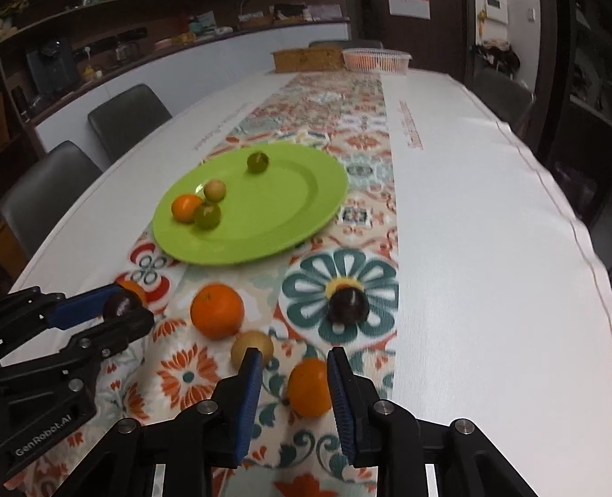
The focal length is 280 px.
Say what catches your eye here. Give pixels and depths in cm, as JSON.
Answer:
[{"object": "small orange", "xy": [310, 387], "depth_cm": 13.9}]

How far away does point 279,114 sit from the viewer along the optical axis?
0.527m

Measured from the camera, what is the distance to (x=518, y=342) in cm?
16.0

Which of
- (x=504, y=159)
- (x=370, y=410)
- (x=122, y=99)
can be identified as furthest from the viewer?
(x=122, y=99)

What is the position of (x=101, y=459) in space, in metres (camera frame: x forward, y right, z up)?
(0.040, -0.054, -0.053)

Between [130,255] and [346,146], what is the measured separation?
0.322 metres

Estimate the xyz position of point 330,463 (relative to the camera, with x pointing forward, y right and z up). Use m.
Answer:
(0.125, 0.016, -0.124)

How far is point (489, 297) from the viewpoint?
0.630 feet

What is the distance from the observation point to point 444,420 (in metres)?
0.134

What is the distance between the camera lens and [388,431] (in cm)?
6.1

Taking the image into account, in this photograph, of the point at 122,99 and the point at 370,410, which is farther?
the point at 122,99

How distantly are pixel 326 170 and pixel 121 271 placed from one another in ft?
0.845

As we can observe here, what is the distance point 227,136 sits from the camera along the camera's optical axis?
18.78 inches

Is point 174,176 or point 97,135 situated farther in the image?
point 97,135

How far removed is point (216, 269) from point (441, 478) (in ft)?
0.757

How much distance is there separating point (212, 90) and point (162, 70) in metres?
0.485

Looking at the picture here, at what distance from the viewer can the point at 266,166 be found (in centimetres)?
33.6

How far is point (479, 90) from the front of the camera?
618 millimetres
